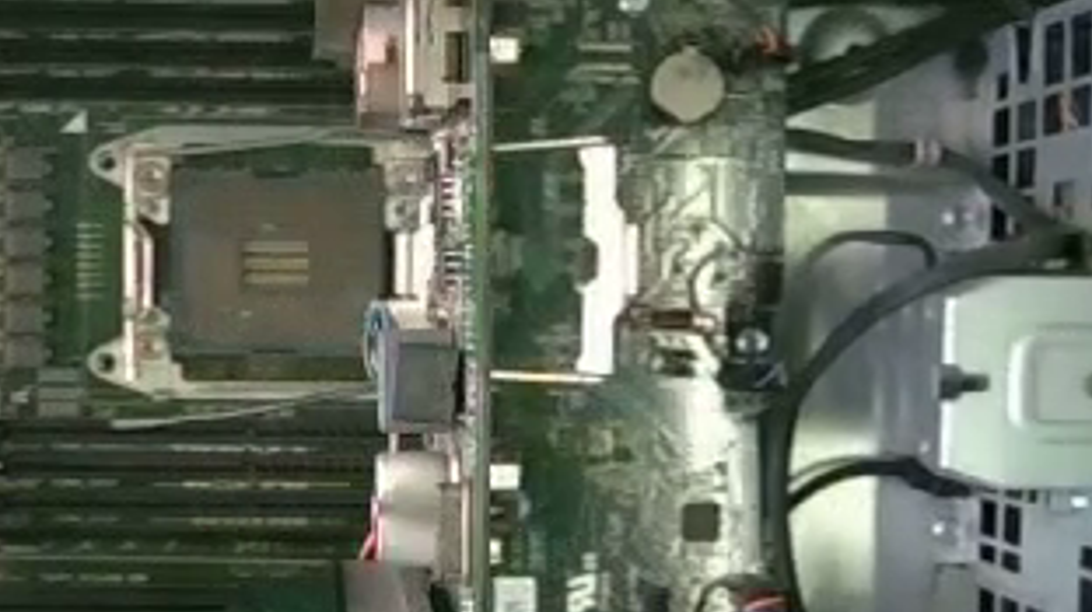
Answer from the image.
Query: Would a gripper nudging the silver bracket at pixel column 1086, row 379 straight to the image's closest side edge push it right or left?
Result: right
Query: Before grasping, the arm should get the silver bracket into the image centre. Should the camera yaw right or left?
Result: right
Query: Measuring in pixels up from the bottom edge of the photo, is the silver bracket at a greater height than the square cpu chip at pixel column 274, row 260?
Result: no
Query: In a coordinate system for this image where y increases upward, would the silver bracket get a lower y value than the square cpu chip at pixel column 274, row 260?
Result: yes
